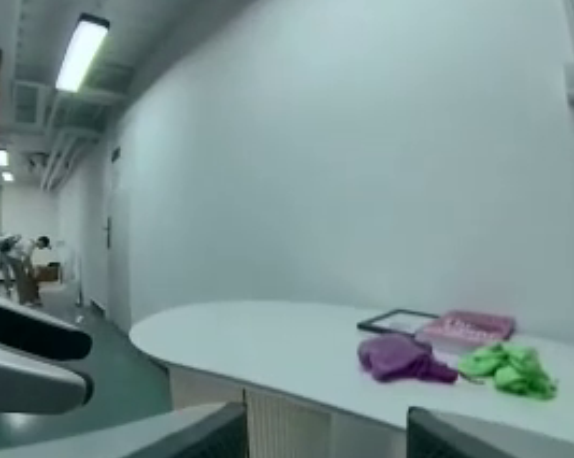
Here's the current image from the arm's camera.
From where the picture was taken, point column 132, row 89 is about 2.91 m away.
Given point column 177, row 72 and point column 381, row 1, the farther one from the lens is point column 177, row 72.
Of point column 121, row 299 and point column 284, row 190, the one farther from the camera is point column 121, row 299.
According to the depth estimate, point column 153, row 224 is 2.22 m from the camera.
